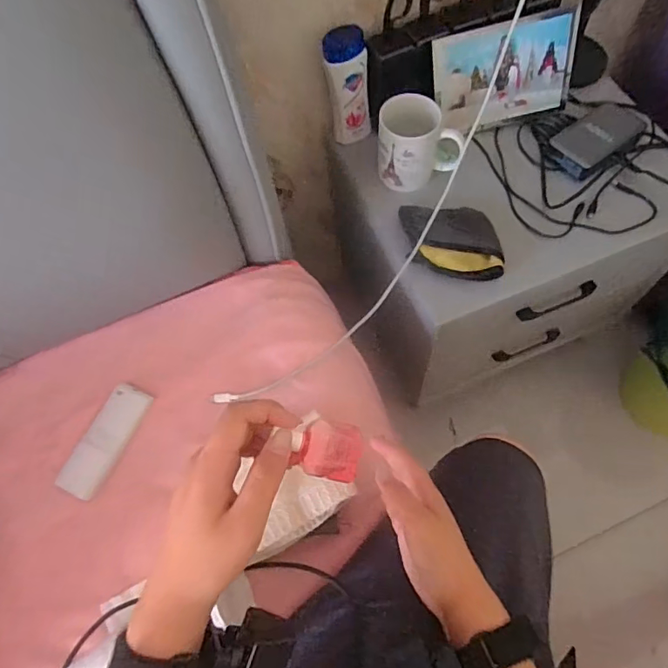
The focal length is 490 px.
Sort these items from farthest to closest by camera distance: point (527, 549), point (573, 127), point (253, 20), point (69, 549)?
point (573, 127)
point (253, 20)
point (69, 549)
point (527, 549)

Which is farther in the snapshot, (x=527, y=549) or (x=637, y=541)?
(x=637, y=541)

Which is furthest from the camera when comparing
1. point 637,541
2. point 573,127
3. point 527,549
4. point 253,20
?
point 637,541

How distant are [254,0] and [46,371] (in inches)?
20.12

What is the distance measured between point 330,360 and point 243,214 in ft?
0.64

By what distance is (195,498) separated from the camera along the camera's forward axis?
0.29 metres

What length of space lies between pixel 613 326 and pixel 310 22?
0.73m

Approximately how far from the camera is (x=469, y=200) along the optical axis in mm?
667

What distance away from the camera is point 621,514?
900 millimetres

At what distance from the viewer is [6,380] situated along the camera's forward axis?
58.0cm

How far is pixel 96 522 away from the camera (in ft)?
1.81

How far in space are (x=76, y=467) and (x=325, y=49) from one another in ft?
1.91

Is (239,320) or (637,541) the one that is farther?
(637,541)

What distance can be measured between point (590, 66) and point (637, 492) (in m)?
0.75

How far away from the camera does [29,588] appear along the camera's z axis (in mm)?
523

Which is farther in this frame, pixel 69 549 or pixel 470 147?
pixel 470 147

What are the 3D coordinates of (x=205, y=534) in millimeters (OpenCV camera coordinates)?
(-73, 114, 280)

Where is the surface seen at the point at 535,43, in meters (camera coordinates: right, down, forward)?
(0.264, -0.380, 0.641)

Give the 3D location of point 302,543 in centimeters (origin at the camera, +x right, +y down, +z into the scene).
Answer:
(-3.1, 21.1, 49.1)

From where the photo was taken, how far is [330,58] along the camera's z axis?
623 mm

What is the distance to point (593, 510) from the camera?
0.91 meters

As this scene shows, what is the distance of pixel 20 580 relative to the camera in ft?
1.72

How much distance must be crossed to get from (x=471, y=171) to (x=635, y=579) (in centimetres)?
76.3
